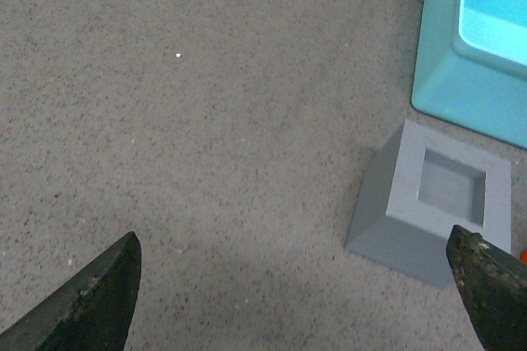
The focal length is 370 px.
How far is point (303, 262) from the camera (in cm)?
30.6
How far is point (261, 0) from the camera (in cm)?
46.5
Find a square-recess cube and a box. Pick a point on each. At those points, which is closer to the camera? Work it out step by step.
Square-recess cube: pixel (428, 182), depth ≈ 28.1 cm
Box: pixel (482, 78), depth ≈ 34.0 cm
Compare the depths: 28.1 < 34.0
Answer: square-recess cube
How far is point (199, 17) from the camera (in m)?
0.43
